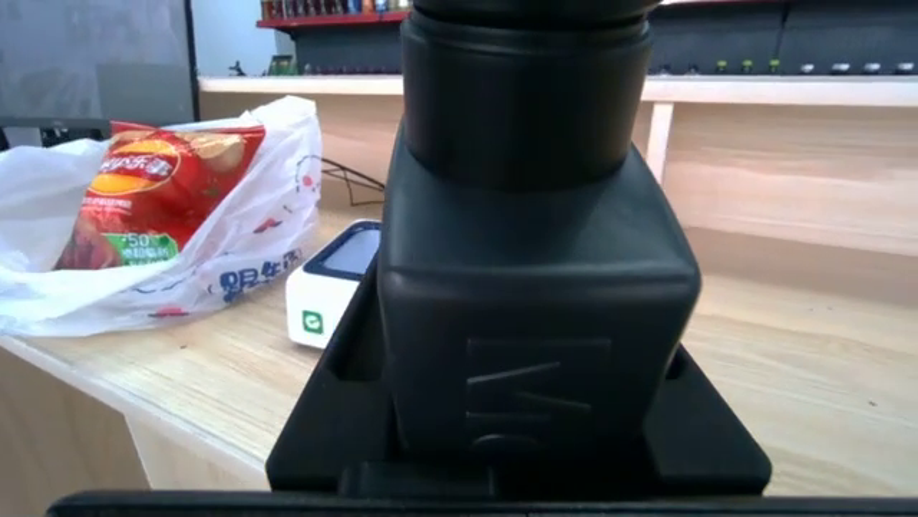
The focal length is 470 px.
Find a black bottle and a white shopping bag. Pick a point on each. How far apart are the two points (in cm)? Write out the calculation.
Black bottle: at (540, 285), depth ≈ 5.5 cm
White shopping bag: at (244, 249), depth ≈ 42.3 cm
Gap in the image plane ≈ 20.2 cm
Depth gap = 42.3 - 5.5 = 36.8 cm
Distance = √(gap in the image plane² + depth gap²) = √(20.2² + 36.8²) = 42.0 cm
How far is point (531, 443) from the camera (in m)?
0.071
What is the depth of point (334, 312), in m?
0.314
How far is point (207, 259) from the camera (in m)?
0.392
